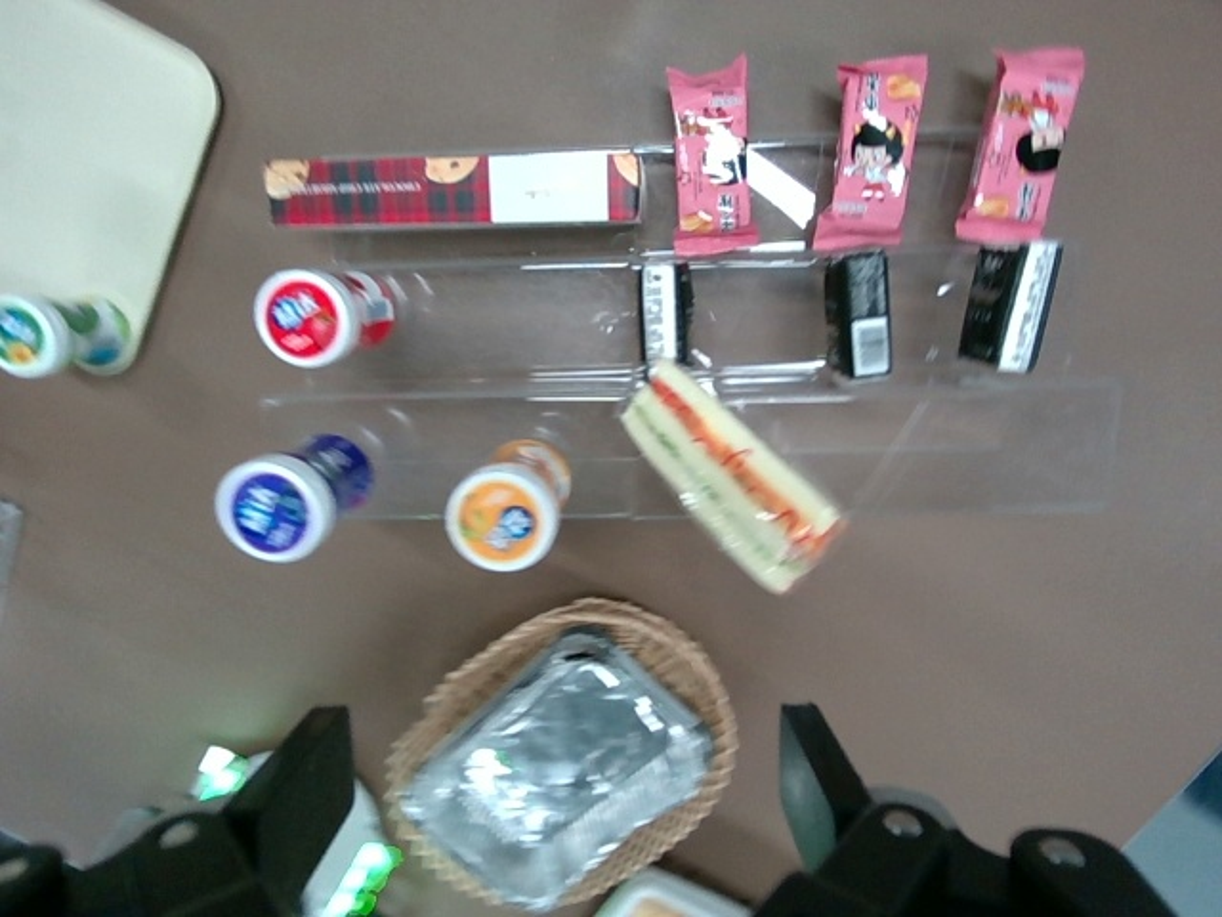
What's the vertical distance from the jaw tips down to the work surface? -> 448 mm
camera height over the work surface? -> 586 mm
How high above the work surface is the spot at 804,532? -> 250 mm
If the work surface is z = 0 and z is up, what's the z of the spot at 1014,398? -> 0 mm
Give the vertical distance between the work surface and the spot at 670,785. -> 72 mm
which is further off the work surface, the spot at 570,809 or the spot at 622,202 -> the spot at 622,202
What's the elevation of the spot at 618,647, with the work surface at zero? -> 65 mm
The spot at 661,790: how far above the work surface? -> 70 mm
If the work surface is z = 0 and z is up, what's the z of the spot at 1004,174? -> 62 mm
